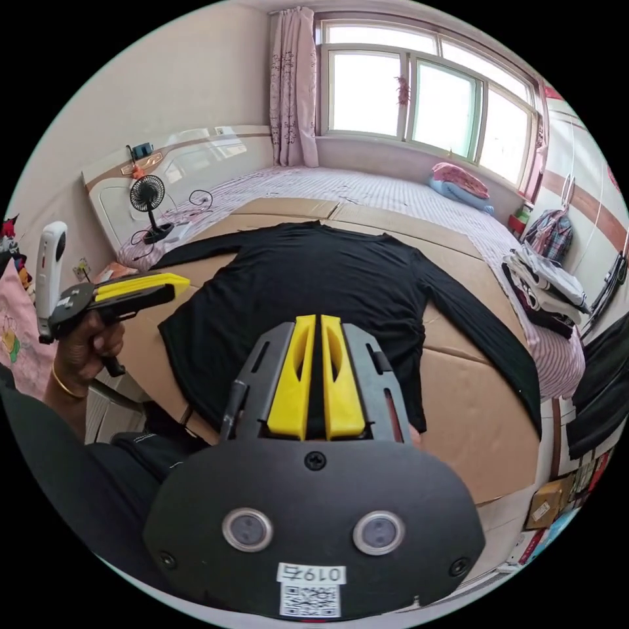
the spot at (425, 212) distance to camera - 112.2 cm
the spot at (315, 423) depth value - 28.1 cm
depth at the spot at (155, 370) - 34.1 cm
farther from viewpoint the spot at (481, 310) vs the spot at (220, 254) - the spot at (220, 254)
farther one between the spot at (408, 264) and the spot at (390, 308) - the spot at (408, 264)
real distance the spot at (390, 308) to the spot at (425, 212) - 122.1 cm
